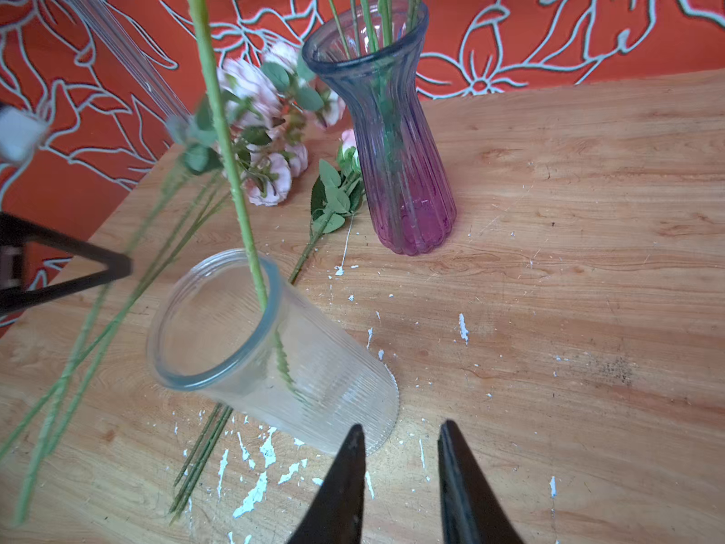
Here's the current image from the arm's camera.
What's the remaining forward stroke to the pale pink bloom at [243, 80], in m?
0.381 meters
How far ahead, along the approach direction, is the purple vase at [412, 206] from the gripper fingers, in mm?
250 millimeters
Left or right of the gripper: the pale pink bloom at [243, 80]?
left
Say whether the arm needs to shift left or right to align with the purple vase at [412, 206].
right
